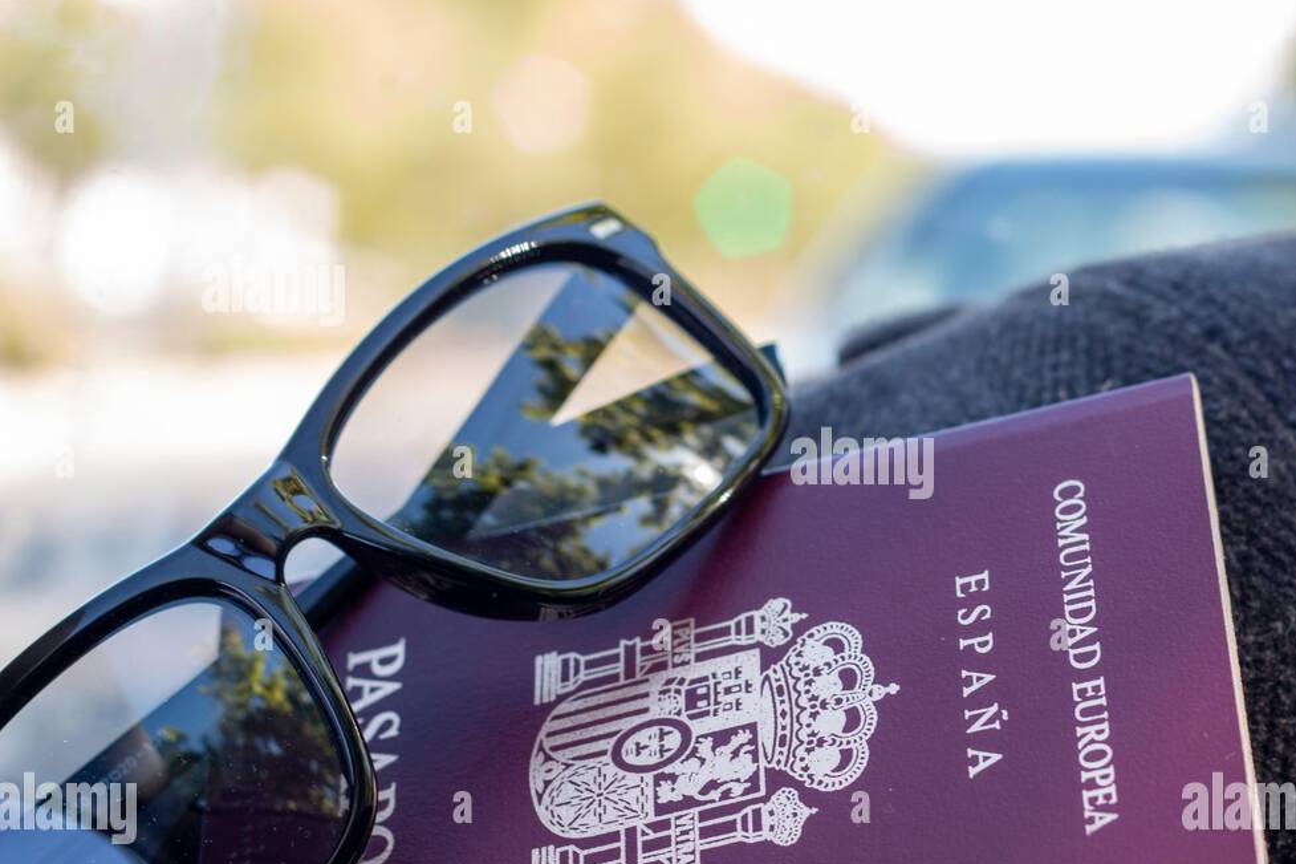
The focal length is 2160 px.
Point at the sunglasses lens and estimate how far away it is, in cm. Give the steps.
Location: (545, 425)
Endpoints: (332, 455), (752, 397)
Size in pixels = √((752 − 332)² + (455 − 397)²) = 424 px
Real size ≈ 5.3 cm
Distance = focal length × real size ÷ size in pixels = 2160 × 5.3 ÷ 424 = 27.0 cm
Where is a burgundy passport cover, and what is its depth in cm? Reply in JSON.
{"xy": [805, 757], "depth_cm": 23.8}
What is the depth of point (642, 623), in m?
0.251
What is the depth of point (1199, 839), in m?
0.227
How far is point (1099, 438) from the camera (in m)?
0.247
